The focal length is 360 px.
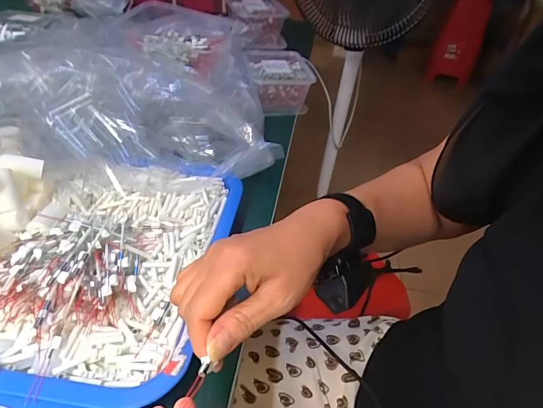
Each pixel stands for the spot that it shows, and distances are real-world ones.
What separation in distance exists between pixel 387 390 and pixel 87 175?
1.349ft

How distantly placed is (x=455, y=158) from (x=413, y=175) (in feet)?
0.235

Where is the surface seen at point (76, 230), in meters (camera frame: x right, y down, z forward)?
(-0.178, 0.024, 0.332)

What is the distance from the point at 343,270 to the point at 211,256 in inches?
5.08

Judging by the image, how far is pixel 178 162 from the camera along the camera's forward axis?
1.491 feet

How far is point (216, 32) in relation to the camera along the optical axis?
609 millimetres

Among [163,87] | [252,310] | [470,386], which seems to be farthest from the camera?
[163,87]

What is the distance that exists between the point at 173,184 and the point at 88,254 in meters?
0.143

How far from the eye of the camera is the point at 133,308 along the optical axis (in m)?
0.310

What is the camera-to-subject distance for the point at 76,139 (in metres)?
0.393

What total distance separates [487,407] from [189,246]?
27.6 cm

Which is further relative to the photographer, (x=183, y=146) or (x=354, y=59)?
(x=354, y=59)

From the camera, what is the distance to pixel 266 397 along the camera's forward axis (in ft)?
1.452

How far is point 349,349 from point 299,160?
1.067 metres

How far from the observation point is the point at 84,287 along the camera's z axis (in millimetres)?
294

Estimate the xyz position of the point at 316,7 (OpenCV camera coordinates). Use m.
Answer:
(0.127, -0.561, 1.040)

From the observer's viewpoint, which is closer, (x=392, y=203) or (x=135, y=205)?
(x=392, y=203)

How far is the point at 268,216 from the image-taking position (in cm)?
55.1

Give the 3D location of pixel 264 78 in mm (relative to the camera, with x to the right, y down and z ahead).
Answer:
(-12, -220, 641)

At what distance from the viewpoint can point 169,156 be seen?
1.488 feet

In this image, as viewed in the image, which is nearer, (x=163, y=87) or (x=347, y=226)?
(x=347, y=226)

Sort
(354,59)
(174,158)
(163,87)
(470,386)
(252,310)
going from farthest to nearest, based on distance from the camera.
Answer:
(354,59) → (174,158) → (163,87) → (470,386) → (252,310)

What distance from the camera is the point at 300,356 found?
1.497 ft
